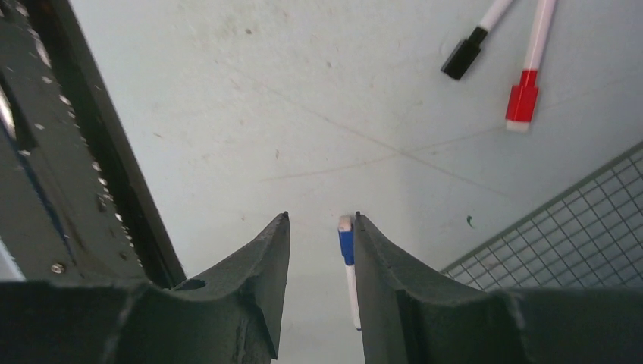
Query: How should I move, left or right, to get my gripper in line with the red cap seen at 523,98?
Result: right
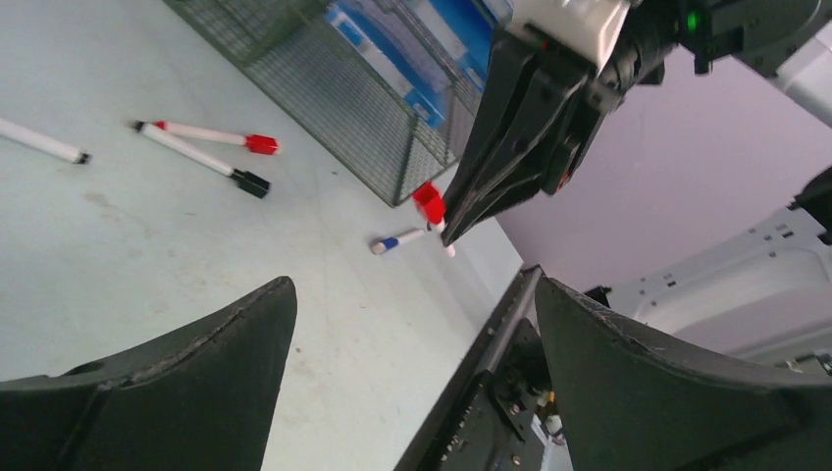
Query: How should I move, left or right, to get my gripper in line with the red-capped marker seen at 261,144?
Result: left
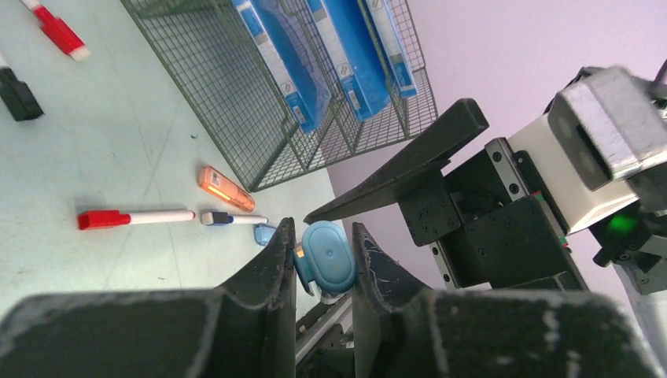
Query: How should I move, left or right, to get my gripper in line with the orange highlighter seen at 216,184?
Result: left
